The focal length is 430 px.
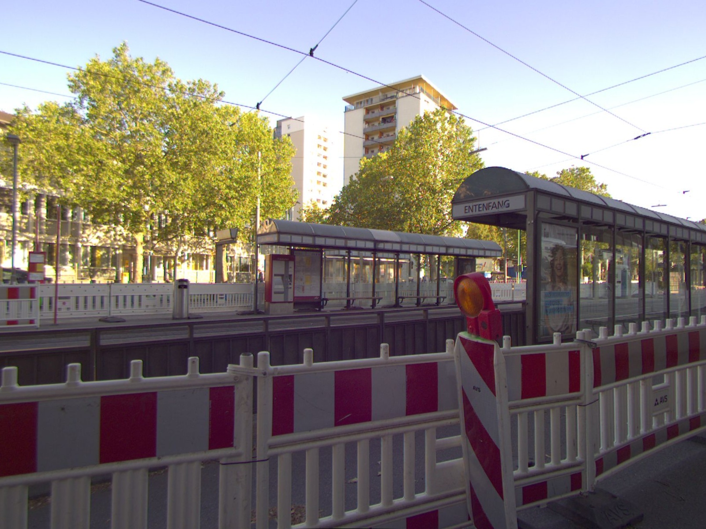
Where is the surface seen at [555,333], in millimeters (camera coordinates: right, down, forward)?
(3274, 1078, 7063)

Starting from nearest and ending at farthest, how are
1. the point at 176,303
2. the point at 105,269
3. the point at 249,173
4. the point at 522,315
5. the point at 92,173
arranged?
the point at 522,315 → the point at 176,303 → the point at 92,173 → the point at 249,173 → the point at 105,269

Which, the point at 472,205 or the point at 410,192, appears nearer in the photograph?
the point at 472,205

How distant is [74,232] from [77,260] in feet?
7.58

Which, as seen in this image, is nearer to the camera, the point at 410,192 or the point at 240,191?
the point at 240,191

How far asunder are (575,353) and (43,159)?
30.0m

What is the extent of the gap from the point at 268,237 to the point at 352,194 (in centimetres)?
3936

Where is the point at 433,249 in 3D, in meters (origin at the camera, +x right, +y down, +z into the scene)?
(3.30, -0.60, 17.98)

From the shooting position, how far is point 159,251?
133ft

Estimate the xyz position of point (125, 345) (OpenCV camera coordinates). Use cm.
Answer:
(-455, 157, 865)

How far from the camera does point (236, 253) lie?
179 ft

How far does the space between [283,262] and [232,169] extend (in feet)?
69.4

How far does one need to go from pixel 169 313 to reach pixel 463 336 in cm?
988

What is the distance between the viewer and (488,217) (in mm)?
8750

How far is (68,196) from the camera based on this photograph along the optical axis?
96.0 feet

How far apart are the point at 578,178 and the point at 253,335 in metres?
71.0

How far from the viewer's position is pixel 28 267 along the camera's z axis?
617 inches

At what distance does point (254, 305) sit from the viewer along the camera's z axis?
48.7 ft

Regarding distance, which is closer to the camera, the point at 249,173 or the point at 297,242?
the point at 297,242

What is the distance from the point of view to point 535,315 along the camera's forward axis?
668 cm

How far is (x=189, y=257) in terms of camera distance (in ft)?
157

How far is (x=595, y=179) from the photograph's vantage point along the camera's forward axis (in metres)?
67.8

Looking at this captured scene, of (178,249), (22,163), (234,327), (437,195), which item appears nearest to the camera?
(234,327)
